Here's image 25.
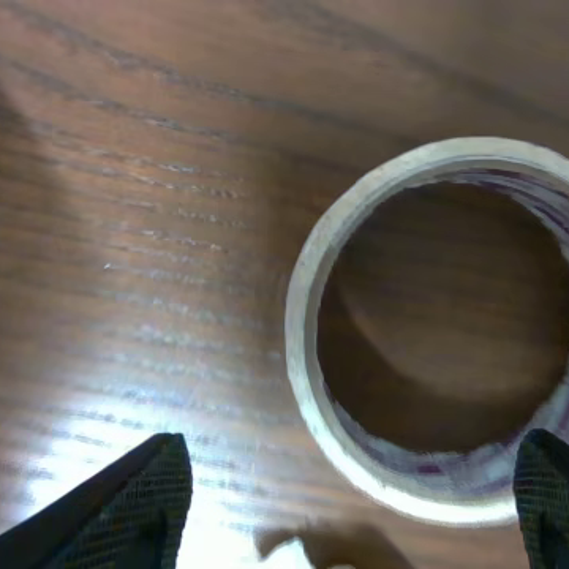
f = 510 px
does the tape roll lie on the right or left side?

Right.

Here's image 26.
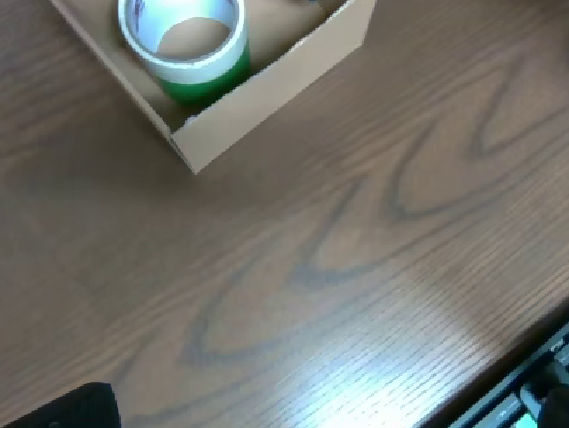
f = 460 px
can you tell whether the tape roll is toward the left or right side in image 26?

Left.

